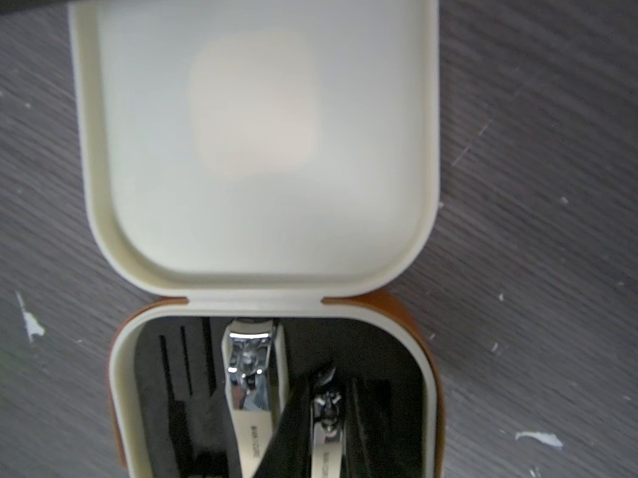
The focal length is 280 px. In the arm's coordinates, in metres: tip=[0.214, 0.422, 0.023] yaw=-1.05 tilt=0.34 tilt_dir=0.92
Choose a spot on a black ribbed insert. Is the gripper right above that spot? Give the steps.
Black ribbed insert: at (165, 367)
Spot straight below the gripper: (341, 389)
Error right in the image ≈ -0.061 m
Error up in the image ≈ 0.006 m
Image right, in the arm's axes = (cos(yaw), sin(yaw)) = (cos(-1.05), sin(-1.05)) = (0.498, -0.867)
Image up, in the arm's axes = (-sin(yaw), cos(yaw)) = (0.867, 0.498)
Move = error right * image right + error up * image up = -0.061 * (0.498, -0.867) + 0.006 * (0.867, 0.498) = (-0.025, 0.056) m
Target = tip + move = (0.214, 0.422) + (-0.025, 0.056) = (0.189, 0.478) m
Distance to move = sqrt((-0.025)^2 + 0.056^2) = 0.061 m
Lined up (within 0.02 m)? 0.061 >= 0.02, so no
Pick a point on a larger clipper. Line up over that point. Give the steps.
Larger clipper: at (249, 367)
Spot straight below the gripper: (341, 389)
Error right in the image ≈ -0.027 m
Error up in the image ≈ 0.013 m
Image right, in the arm's axes = (cos(yaw), sin(yaw)) = (cos(-1.05), sin(-1.05)) = (0.498, -0.867)
Image up, in the arm's axes = (-sin(yaw), cos(yaw)) = (0.867, 0.498)
Move = error right * image right + error up * image up = -0.027 * (0.498, -0.867) + 0.013 * (0.867, 0.498) = (-0.002, 0.030) m
Target = tip + move = (0.214, 0.422) + (-0.002, 0.030) = (0.212, 0.452) m
Distance to move = sqrt((-0.002)^2 + 0.030^2) = 0.030 m
Lined up before the move (within 0.02 m)? 0.030 >= 0.02, so no
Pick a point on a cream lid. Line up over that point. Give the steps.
Cream lid: at (260, 130)
Spot straight below the gripper: (341, 389)
Error right in the image ≈ -0.024 m
Error up in the image ≈ 0.079 m
Image right, in the arm's axes = (cos(yaw), sin(yaw)) = (cos(-1.05), sin(-1.05)) = (0.498, -0.867)
Image up, in the arm's axes = (-sin(yaw), cos(yaw)) = (0.867, 0.498)
Move = error right * image right + error up * image up = -0.024 * (0.498, -0.867) + 0.079 * (0.867, 0.498) = (0.057, 0.060) m
Target = tip + move = (0.214, 0.422) + (0.057, 0.060) = (0.271, 0.482) m
Distance to move = sqrt(0.057^2 + 0.060^2) = 0.083 m
Lined up before the move (within 0.02 m)? 0.083 >= 0.02, so no
